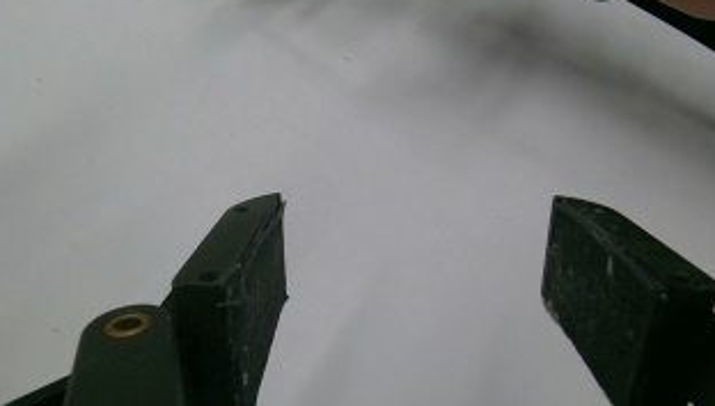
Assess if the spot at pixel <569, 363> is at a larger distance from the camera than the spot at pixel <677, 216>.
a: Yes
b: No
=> b
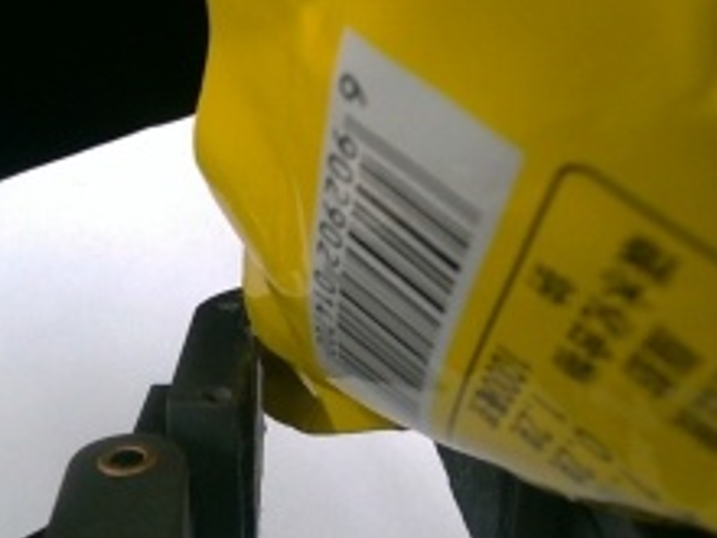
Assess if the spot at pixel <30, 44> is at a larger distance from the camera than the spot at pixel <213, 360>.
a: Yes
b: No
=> a
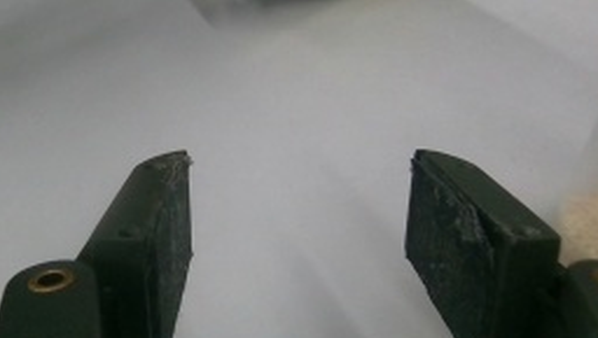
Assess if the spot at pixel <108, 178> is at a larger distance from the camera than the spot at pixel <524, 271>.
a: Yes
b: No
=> a
